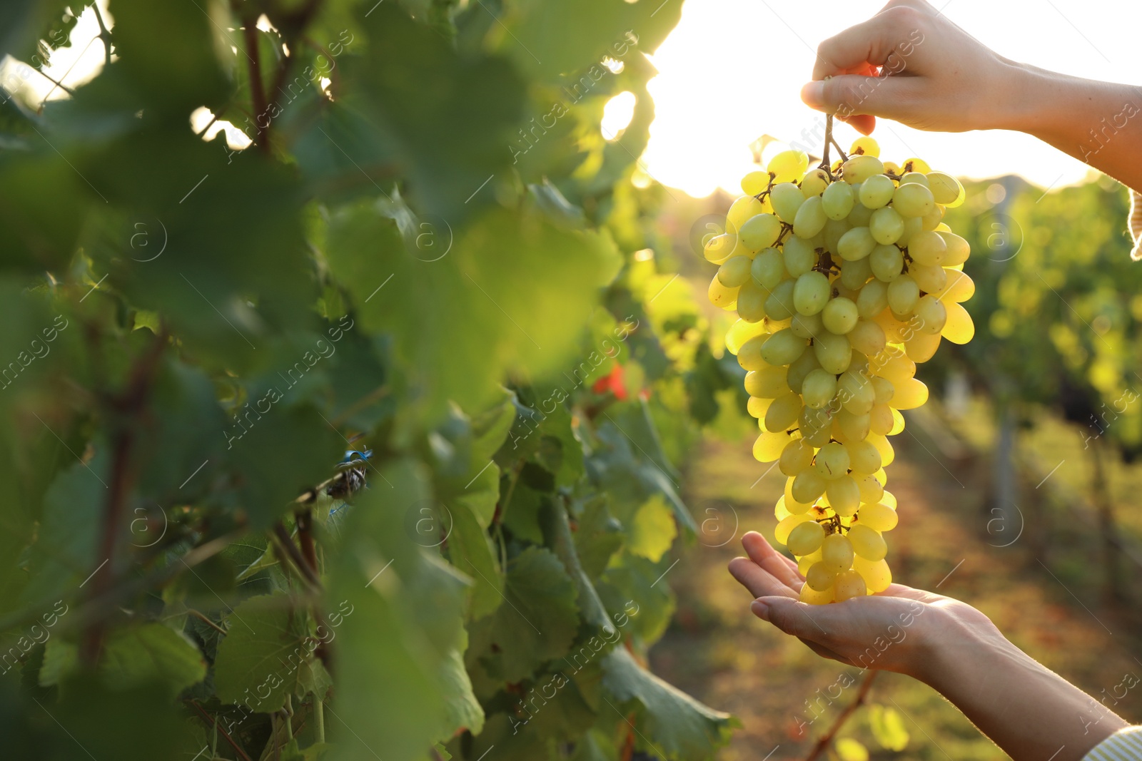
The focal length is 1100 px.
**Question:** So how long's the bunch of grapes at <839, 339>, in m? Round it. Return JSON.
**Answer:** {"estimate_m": 0.30}

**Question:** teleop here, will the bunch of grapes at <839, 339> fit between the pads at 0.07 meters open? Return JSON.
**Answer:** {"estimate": false}

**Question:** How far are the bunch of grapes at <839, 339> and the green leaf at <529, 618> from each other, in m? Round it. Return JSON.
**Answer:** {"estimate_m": 0.28}

